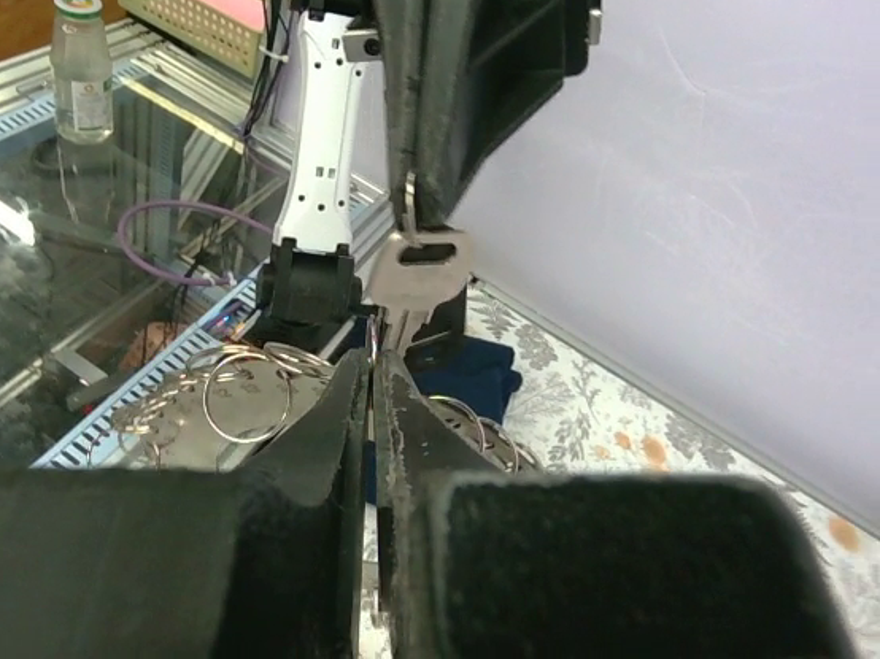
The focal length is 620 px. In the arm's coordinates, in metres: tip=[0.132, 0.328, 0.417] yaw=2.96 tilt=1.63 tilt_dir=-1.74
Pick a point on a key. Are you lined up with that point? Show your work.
Key: at (415, 278)
Where the gripper would land if lowered straight down: below the picture
Offset right in the picture ~ 0.002 m
Offset up in the picture ~ 0.006 m
Picture right, in the arm's axes = (cos(yaw), sin(yaw)) = (cos(2.96), sin(2.96)) = (-0.984, 0.181)
Picture up, in the arm's axes = (-sin(yaw), cos(yaw)) = (-0.181, -0.984)
Move = offset right * picture right + offset up * picture up = 0.002 * (-0.984, 0.181) + 0.006 * (-0.181, -0.984) = (-0.003, -0.006) m
Target = tip + move = (0.132, 0.328) + (-0.003, -0.006) = (0.129, 0.322) m
Length of the move = sqrt((-0.003)**2 + (-0.006)**2) = 0.007 m
Lined up (within 0.02 m)? 0.007 < 0.02, so yes
